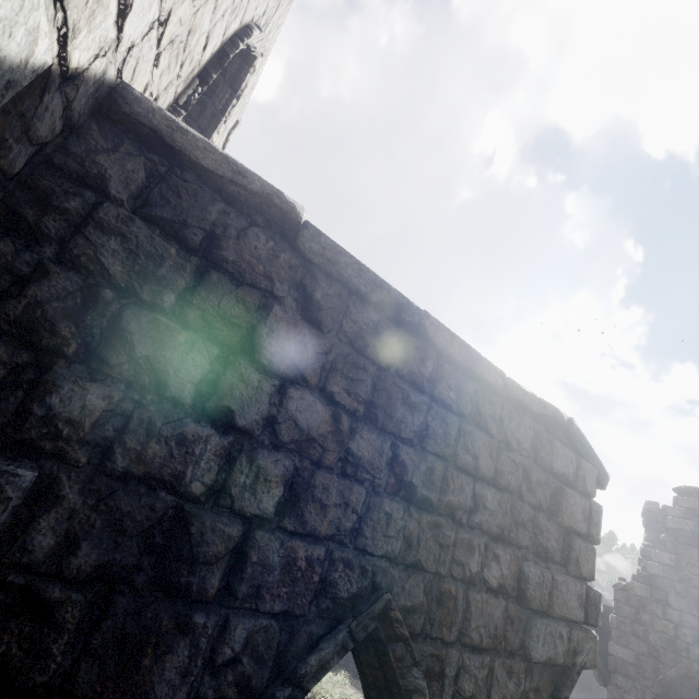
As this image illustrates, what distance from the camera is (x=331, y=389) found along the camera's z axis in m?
2.40

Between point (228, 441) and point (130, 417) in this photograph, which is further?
point (228, 441)

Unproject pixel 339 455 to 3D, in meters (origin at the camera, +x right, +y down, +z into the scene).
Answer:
(-0.07, 0.72, 2.36)

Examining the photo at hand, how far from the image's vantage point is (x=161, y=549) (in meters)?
1.72

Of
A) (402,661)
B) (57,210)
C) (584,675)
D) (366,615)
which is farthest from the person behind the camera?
(584,675)

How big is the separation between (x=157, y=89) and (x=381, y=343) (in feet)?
7.86

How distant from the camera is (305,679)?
1962 mm

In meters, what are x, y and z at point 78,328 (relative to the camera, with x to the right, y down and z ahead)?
(-1.30, -0.10, 1.67)

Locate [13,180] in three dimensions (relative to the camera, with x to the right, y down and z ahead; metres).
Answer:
(-1.50, -0.75, 1.56)

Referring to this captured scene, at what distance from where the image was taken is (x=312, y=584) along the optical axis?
212 centimetres

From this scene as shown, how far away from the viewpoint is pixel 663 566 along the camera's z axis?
40.3 ft

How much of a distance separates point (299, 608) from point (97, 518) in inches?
48.4

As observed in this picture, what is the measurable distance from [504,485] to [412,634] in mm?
1498

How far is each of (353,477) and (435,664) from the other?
1539 mm

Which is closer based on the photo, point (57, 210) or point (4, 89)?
point (4, 89)

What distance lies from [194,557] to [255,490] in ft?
1.37

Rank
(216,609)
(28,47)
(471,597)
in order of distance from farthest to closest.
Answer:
(471,597)
(216,609)
(28,47)

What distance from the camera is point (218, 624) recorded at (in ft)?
5.94

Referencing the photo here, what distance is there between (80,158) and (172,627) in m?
2.38

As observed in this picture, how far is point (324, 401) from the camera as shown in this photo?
2357mm

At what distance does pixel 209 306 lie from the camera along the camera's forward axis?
79.7 inches

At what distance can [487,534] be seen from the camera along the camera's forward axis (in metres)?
3.07

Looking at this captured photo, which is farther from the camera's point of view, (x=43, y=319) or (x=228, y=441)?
(x=228, y=441)
